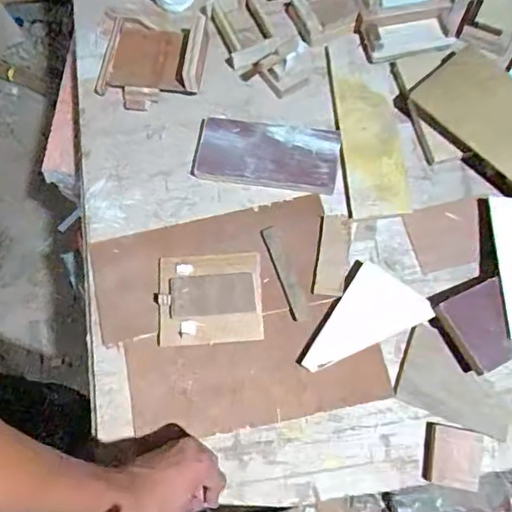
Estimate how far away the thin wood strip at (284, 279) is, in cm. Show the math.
Edge pixels: (268, 226), (304, 320)
Real span ≈ 12.8 cm
Span in pixels = √((304 - 268)² + (320 - 226)²) = 101 px
Focal length ≈ 500 px
Depth = focal length · real span / span in pixels = 500 · 12.8 / 101 = 63.4 cm
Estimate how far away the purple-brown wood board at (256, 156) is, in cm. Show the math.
Edge pixels: (195, 148), (338, 165)
Real span ≈ 20.1 cm
Span in pixels = √((338 - 195)² + (165 - 148)²) = 144 px
Depth = focal length · real span / span in pixels = 500 · 20.1 / 144 = 69.8 cm
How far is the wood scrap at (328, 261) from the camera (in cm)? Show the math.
Edge pixels: (339, 215), (327, 296)
Real span ≈ 10.5 cm
Span in pixels = √((339 - 327)² + (296 - 215)²) = 82 px
Depth = focal length · real span / span in pixels = 500 · 10.5 / 82 = 64.0 cm
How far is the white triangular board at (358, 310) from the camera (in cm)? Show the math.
Edge pixels: (375, 263), (311, 372)
Real span ≈ 15.1 cm
Span in pixels = √((375 - 311)² + (372 - 263)²) = 126 px
Depth = focal length · real span / span in pixels = 500 · 15.1 / 126 = 59.9 cm
